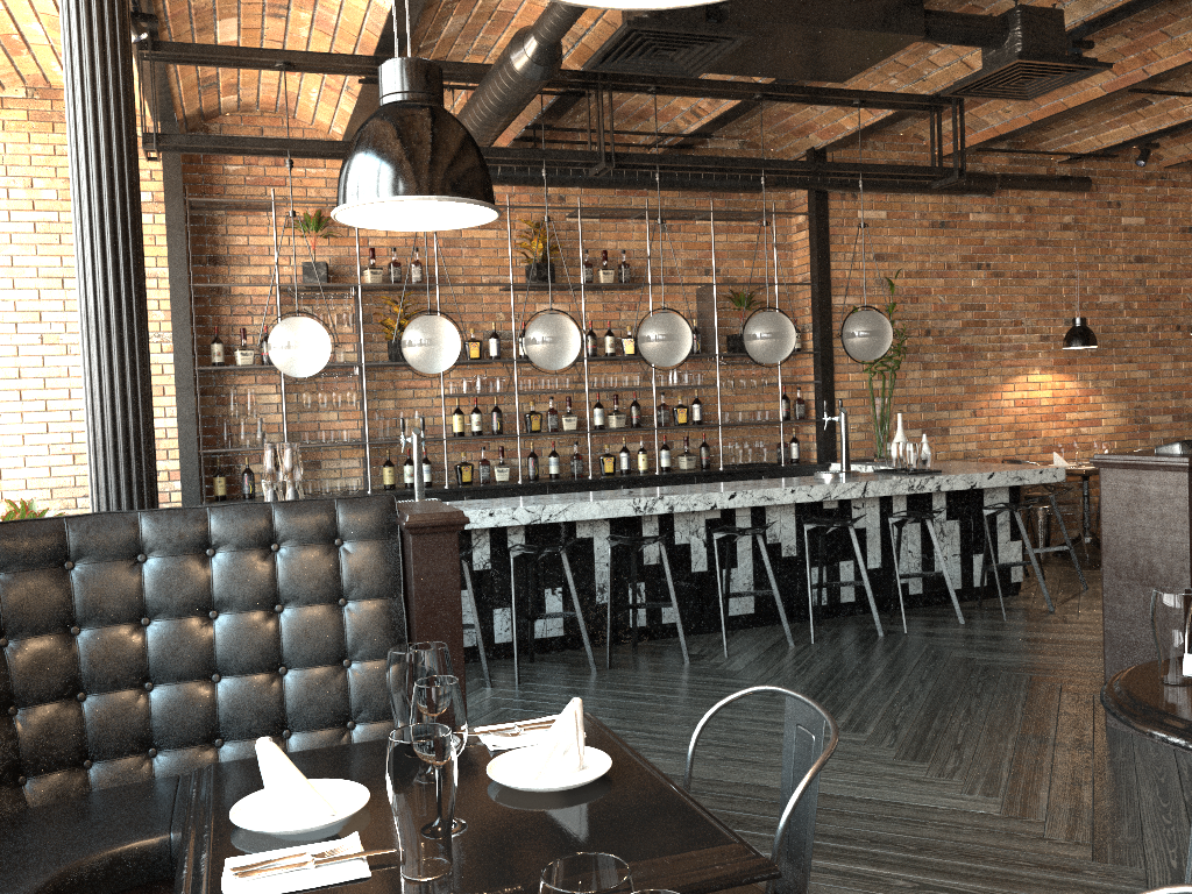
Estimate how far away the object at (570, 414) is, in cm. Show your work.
Opposite edges: (567, 396), (571, 431)
Real span ≈ 28.2 cm
Apparent span = √((571 - 567)² + (431 - 396)²) = 35 px
Focal length ≈ 1030 px
Depth = focal length · real span / apparent span = 1030 · 28.2 / 35 = 829.9 cm
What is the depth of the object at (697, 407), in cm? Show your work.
Opposite edges: (696, 392), (698, 425)
Real span ≈ 26.5 cm
Apparent span = √((698 - 696)² + (425 - 392)²) = 33 px
Depth = focal length · real span / apparent span = 1030 · 26.5 / 33 = 827.1 cm
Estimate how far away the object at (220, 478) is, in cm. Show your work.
Opposite edges: (220, 460), (220, 501)
Real span ≈ 29.4 cm
Apparent span = 501 - 460 = 41 px
Depth = focal length · real span / apparent span = 1030 · 29.4 / 41 = 738.6 cm
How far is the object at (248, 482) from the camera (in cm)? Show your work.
Opposite edges: (248, 458), (248, 500)
Real span ≈ 29.4 cm
Apparent span = 500 - 458 = 42 px
Depth = focal length · real span / apparent span = 1030 · 29.4 / 42 = 721.0 cm
